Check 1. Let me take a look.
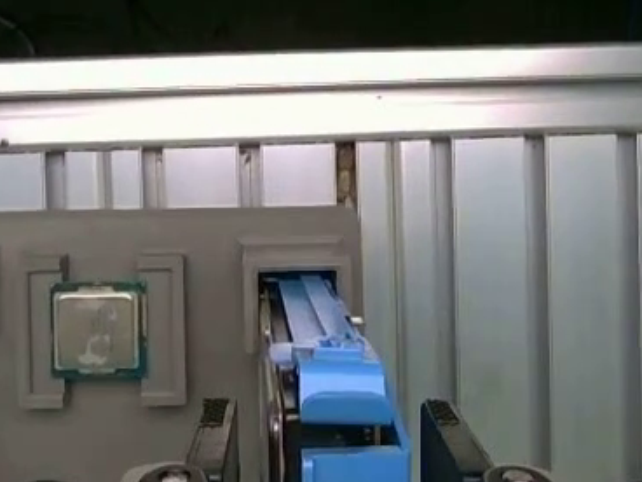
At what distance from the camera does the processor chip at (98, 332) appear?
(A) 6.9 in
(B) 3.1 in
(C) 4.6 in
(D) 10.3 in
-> (D)
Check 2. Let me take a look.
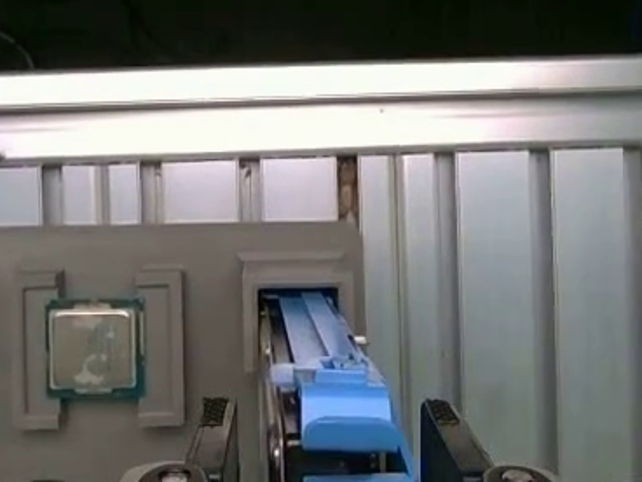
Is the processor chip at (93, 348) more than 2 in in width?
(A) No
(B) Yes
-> (A)
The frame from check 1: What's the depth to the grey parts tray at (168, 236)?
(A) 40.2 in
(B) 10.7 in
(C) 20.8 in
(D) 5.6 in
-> (B)
